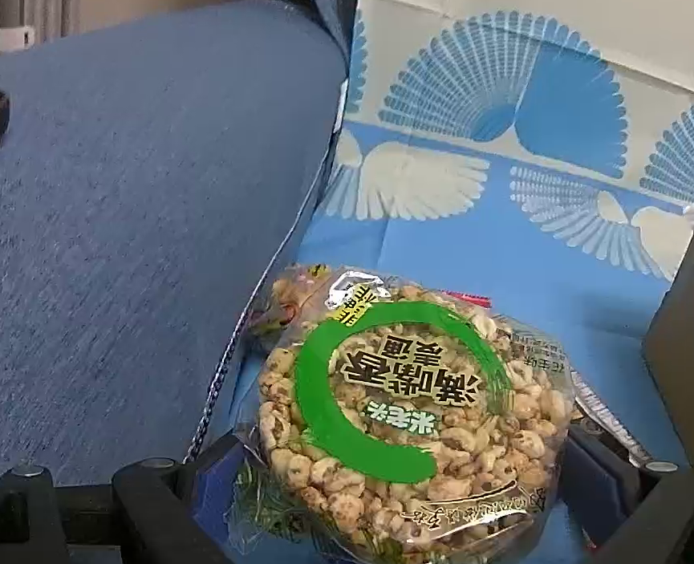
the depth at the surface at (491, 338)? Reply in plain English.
15.4 cm.
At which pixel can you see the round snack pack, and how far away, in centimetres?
(410, 422), 13.2 cm
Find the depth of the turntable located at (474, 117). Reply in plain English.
I don't see the turntable anywhere in the frame.
